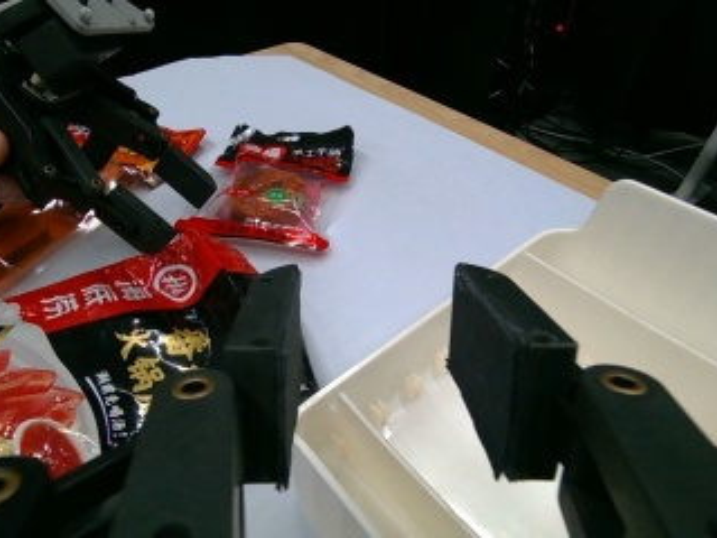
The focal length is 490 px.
> Where along the depth axis is pixel (713,227), counting from the camera?
About 247 mm.
> What's the depth to pixel (34,25)?
About 227 mm.
> Say the depth of pixel (39,292).
About 266 mm.
> Estimate how far from the lens pixel (265,312) is.
About 81 mm.
